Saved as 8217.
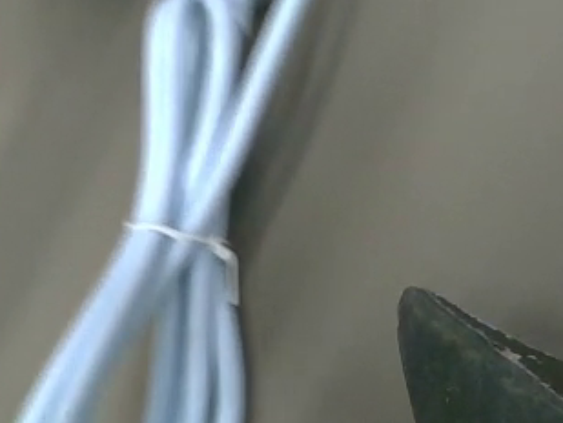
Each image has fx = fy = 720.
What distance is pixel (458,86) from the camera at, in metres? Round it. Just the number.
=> 0.19
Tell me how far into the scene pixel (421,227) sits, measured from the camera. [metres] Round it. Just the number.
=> 0.18
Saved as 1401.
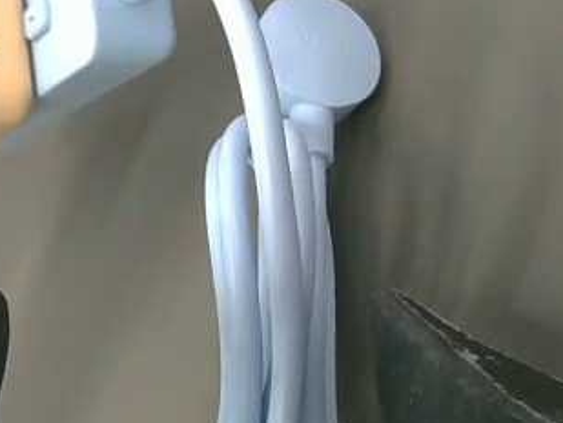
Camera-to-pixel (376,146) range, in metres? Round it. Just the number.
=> 0.20
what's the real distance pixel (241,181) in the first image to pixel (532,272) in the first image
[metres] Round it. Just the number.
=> 0.09
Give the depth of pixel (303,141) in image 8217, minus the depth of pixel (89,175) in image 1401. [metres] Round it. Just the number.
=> -0.10
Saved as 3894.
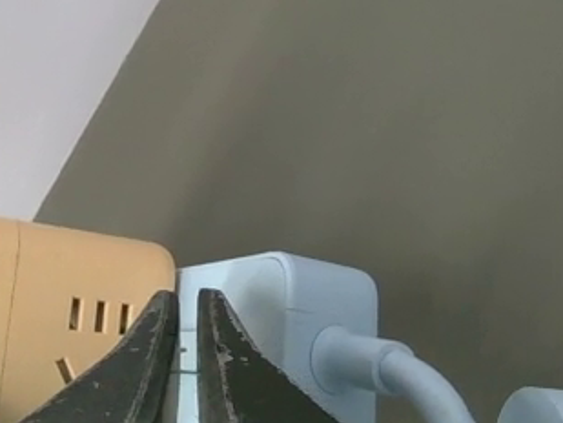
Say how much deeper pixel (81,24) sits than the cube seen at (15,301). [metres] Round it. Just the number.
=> 0.31
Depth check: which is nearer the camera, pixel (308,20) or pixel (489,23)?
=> pixel (489,23)
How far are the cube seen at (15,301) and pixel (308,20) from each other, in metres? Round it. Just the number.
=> 0.19
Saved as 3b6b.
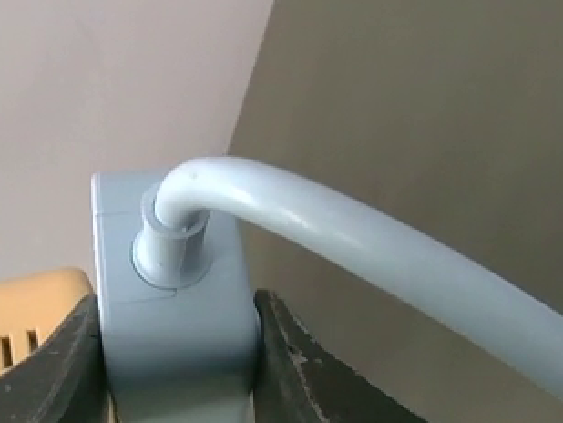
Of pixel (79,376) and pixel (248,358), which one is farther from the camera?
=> pixel (248,358)
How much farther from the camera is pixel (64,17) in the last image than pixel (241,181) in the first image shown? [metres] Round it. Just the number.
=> 0.22
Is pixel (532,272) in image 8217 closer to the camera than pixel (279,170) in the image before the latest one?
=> Yes
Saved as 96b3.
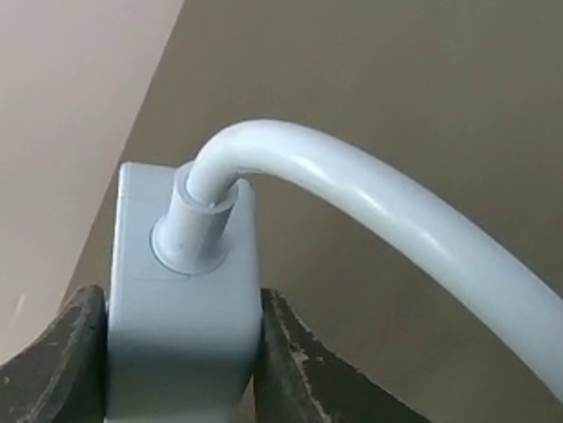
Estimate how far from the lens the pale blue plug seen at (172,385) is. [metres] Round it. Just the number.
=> 0.13
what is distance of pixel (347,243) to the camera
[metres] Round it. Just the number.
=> 0.24
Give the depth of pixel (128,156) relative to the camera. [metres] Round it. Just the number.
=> 0.43
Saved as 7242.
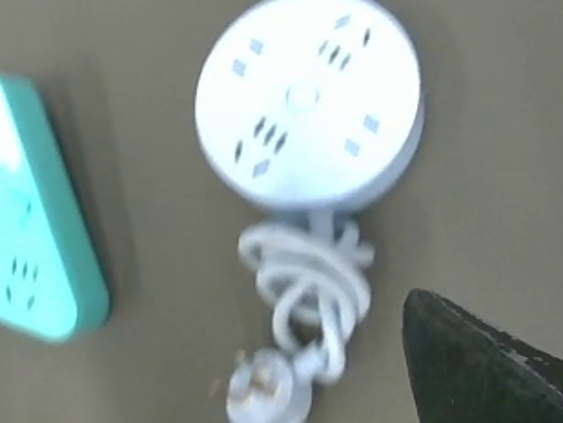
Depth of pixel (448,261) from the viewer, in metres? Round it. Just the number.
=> 0.33
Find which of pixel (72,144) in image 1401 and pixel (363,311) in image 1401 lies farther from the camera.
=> pixel (72,144) in image 1401
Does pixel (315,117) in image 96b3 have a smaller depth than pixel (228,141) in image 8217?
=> No
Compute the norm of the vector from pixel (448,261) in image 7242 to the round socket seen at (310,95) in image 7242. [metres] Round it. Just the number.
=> 0.10
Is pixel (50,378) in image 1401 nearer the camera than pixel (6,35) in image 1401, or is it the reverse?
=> pixel (6,35) in image 1401
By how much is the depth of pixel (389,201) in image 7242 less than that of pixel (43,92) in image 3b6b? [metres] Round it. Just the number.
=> 0.11
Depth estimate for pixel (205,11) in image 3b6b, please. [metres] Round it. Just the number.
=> 0.48
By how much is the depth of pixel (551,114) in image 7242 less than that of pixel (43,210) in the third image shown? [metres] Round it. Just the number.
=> 0.09
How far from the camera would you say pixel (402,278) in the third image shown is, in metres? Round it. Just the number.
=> 0.21
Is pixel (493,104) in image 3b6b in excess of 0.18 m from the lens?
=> Yes
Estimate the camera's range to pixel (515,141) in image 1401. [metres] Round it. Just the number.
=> 0.17
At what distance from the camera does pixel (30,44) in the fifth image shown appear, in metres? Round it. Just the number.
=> 0.46
